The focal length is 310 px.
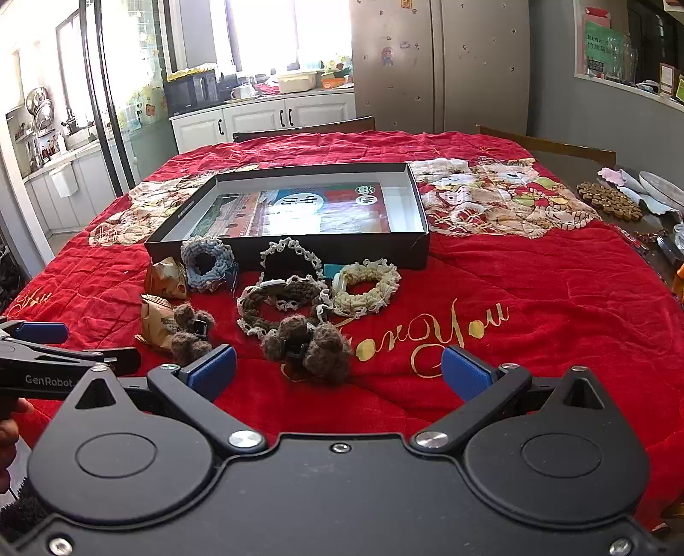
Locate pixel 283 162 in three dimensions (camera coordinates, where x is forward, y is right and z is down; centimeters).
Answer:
(63.1, -11.8, -22.0)

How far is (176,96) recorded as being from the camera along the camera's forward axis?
183.8cm

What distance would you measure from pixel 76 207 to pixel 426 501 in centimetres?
341.7

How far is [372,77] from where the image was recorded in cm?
134.1

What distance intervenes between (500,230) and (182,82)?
2296 millimetres

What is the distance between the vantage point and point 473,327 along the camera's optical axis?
9.56 inches

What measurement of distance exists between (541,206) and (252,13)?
8.267 ft

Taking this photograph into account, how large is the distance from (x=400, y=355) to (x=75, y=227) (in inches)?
139.47

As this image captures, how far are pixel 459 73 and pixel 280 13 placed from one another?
150.1cm

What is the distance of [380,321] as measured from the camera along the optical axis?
0.26 meters

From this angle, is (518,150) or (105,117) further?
(105,117)

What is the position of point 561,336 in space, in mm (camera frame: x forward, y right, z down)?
(217, 186, 57)

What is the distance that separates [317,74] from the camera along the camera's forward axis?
1877mm

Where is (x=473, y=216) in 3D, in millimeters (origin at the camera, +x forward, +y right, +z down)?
(384, 173, -68)

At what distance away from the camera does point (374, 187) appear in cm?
46.2

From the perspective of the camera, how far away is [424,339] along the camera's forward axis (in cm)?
23.7

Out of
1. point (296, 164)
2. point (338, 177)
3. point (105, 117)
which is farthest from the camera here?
point (105, 117)

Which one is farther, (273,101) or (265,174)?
(273,101)

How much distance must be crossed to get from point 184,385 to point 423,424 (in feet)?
0.52

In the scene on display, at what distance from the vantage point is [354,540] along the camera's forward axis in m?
0.03

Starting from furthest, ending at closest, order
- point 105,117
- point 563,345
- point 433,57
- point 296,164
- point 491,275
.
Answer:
1. point 105,117
2. point 433,57
3. point 296,164
4. point 491,275
5. point 563,345

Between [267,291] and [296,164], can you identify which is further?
[296,164]

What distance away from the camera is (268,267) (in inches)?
12.37
